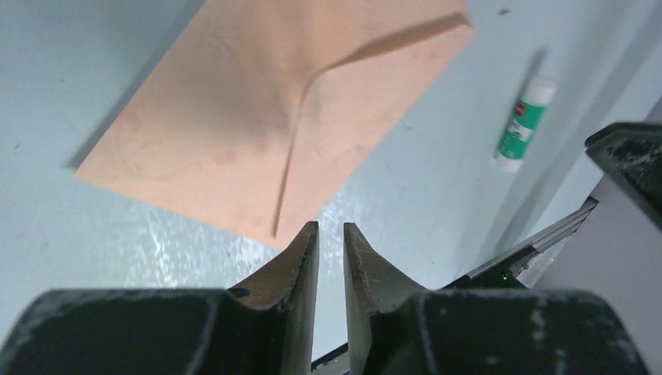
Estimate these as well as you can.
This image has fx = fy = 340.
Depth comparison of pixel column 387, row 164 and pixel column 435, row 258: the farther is pixel column 435, row 258.
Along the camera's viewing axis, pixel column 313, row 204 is 7.5 inches out.
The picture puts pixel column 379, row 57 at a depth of 6.1 inches.
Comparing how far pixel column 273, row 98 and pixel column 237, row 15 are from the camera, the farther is pixel column 273, row 98.
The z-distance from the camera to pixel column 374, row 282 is 3.2 inches.
